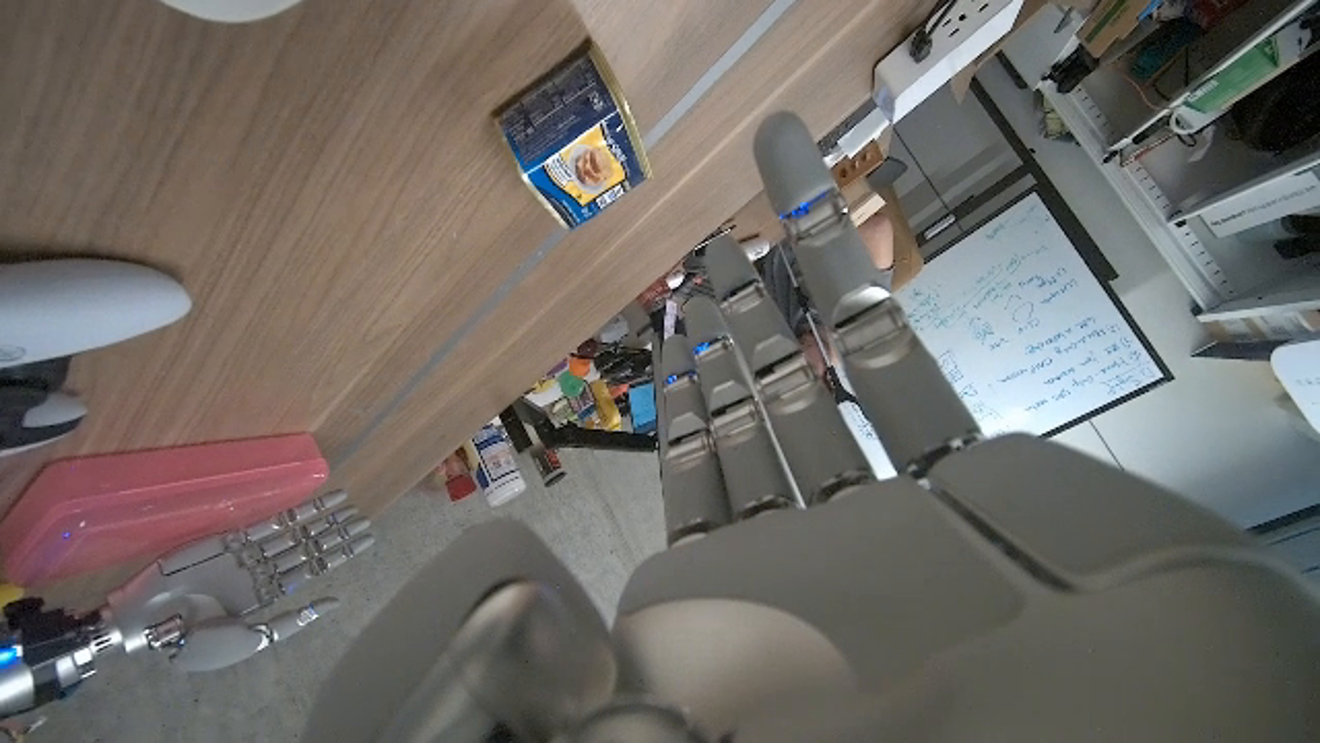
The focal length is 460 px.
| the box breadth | 8cm |
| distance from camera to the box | 30cm |
